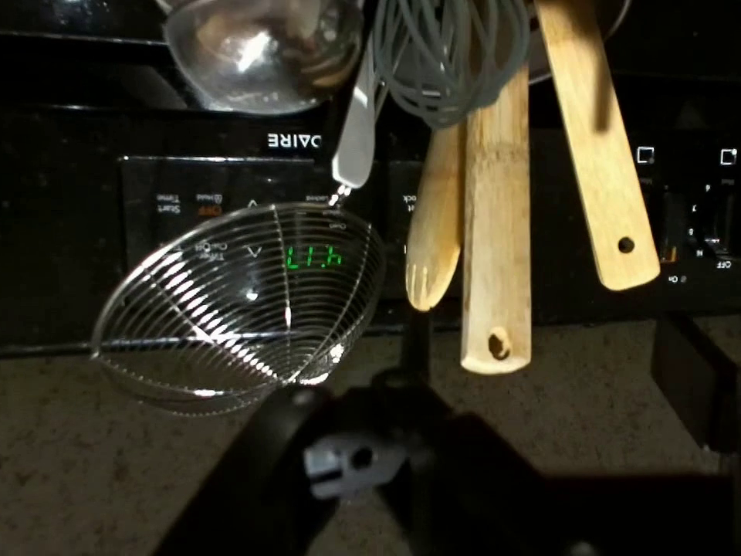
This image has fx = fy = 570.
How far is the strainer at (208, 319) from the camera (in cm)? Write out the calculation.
Physical size ≈ 18.1 cm
Opposite edges: (93, 357), (385, 261)
Apparent size = √((385 - 93)² + (357 - 261)²) = 307 px
Distance = focal length · physical size / apparent size = 570 · 18.1 / 307 = 33.6 cm
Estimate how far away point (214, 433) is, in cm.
43.1
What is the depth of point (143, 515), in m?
0.41
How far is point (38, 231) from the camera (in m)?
0.32
